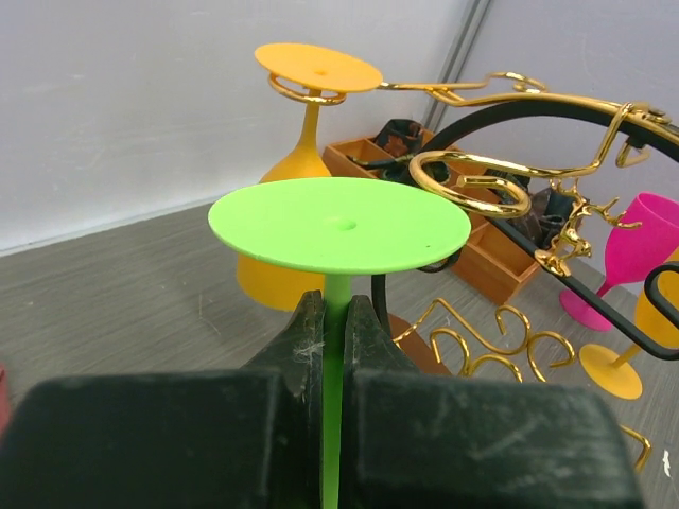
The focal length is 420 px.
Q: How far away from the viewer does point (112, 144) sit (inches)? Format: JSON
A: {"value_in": 17.1}
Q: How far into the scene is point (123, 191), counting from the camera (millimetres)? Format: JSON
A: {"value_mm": 474}
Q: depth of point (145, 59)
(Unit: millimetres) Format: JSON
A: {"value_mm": 405}
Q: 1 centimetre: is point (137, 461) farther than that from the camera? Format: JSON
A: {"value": true}
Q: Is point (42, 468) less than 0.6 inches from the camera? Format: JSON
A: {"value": false}
